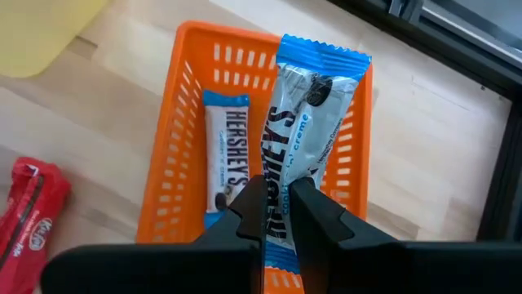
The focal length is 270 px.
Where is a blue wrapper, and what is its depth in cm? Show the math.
Pixel: (224, 147)
Edge pixels: (208, 159), (247, 159)
Size in the image = 247 - 208 = 39 px
Physical size: about 2.6 cm
Depth = focal length * physical size / size in the image = 270 * 2.6 / 39 = 18.0 cm
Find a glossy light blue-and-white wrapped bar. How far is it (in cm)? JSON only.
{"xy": [306, 122], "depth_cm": 9.6}
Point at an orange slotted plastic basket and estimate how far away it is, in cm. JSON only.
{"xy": [188, 164], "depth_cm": 17.2}
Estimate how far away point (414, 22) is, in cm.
20.4
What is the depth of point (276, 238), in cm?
10.4
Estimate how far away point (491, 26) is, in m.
0.232
